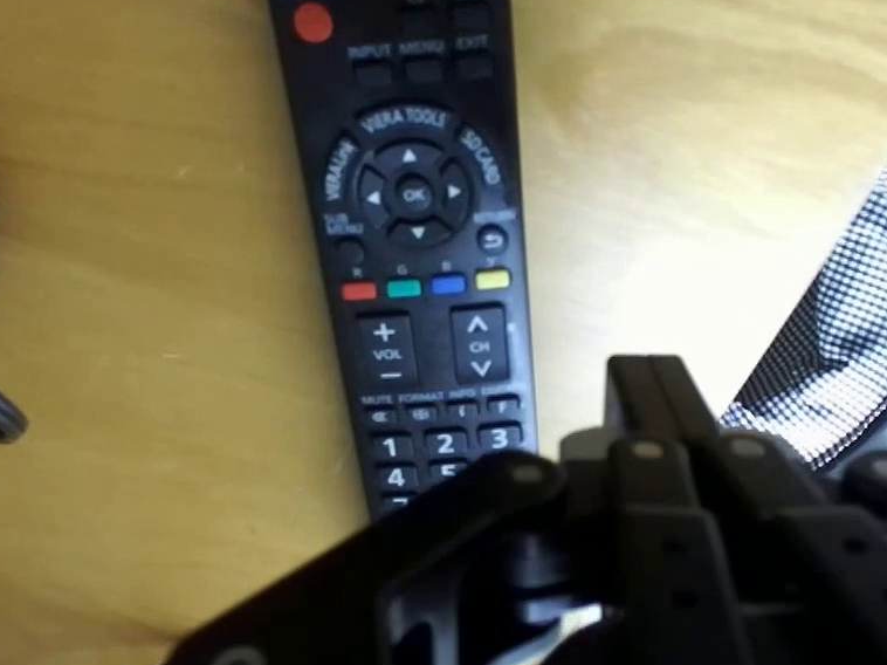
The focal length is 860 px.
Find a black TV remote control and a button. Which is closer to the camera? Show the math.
Black TV remote control: at (390, 8), depth ≈ 17.7 cm
Button: at (479, 324), depth ≈ 21.1 cm
Comparison: 17.7 < 21.1
Closer: black TV remote control
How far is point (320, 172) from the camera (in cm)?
19.4
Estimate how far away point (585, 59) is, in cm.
20.2
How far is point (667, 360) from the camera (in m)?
0.164
